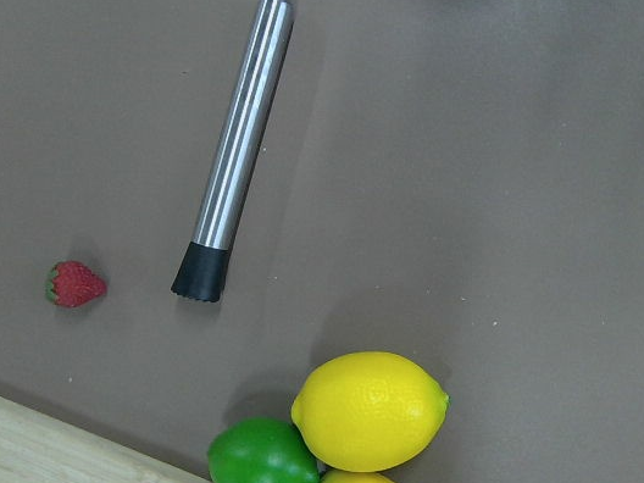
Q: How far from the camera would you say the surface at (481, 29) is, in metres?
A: 0.353 metres.
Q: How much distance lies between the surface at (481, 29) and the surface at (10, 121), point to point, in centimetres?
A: Roughly 34.6 centimetres in a straight line.
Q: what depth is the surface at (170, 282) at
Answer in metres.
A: The surface at (170, 282) sits about 0.400 metres away.
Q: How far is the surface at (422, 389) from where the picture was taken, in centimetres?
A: The depth is 32.0 centimetres.
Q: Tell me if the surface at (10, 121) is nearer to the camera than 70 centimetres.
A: yes
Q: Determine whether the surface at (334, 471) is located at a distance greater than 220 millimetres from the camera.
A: yes
